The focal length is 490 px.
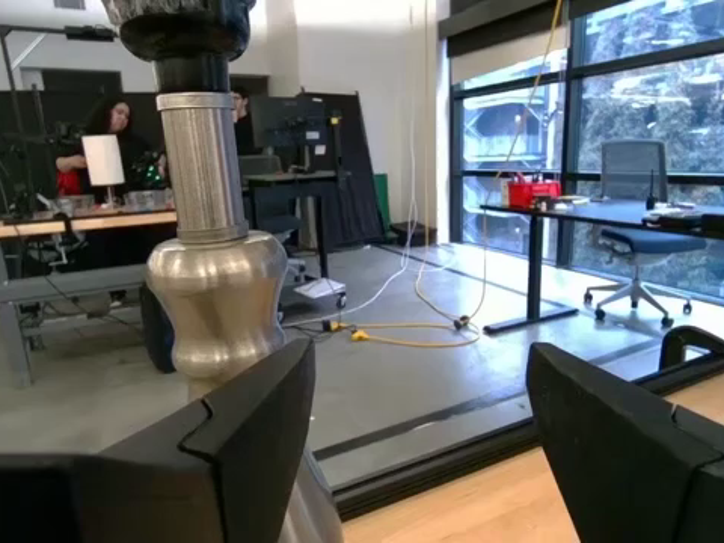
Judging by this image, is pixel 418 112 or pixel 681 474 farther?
pixel 418 112

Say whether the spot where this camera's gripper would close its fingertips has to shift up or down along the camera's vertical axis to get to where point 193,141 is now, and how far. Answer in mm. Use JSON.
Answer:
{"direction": "up", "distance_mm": 54}

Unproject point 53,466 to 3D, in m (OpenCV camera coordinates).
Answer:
(-0.023, 0.014, 0.036)

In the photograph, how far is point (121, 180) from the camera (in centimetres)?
258.1

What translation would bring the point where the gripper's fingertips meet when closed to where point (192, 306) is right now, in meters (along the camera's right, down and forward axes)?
(-0.058, -0.011, 0.023)

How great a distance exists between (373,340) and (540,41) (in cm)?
301.7

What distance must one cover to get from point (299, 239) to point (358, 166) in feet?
4.744

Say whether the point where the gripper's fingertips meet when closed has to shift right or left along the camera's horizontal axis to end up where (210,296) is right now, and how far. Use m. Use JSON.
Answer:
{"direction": "left", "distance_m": 0.053}

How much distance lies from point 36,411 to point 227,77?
270.8 cm

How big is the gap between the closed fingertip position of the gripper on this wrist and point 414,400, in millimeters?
2201

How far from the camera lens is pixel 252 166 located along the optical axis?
10.805 ft

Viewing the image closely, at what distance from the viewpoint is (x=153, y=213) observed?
8.472 ft

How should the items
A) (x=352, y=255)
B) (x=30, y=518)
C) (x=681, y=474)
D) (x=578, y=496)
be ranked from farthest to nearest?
(x=352, y=255), (x=578, y=496), (x=681, y=474), (x=30, y=518)

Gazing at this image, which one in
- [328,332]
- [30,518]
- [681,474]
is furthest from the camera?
[328,332]

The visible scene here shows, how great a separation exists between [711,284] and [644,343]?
909 mm

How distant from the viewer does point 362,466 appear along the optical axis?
1775 millimetres

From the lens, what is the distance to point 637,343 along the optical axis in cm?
269.3

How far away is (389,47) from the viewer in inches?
198.87

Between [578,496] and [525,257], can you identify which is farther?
[525,257]

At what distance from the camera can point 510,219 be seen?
14.984ft

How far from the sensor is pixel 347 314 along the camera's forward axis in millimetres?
3365

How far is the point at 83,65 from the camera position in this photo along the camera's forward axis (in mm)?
4064

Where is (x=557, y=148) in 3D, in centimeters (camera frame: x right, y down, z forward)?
(167.0, -105.0, 413.1)

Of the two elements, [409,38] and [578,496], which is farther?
[409,38]

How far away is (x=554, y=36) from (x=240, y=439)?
468.3cm

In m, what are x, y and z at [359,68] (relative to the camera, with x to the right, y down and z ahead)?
(-0.022, -2.090, 5.043)

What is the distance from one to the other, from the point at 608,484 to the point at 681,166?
393.8 centimetres
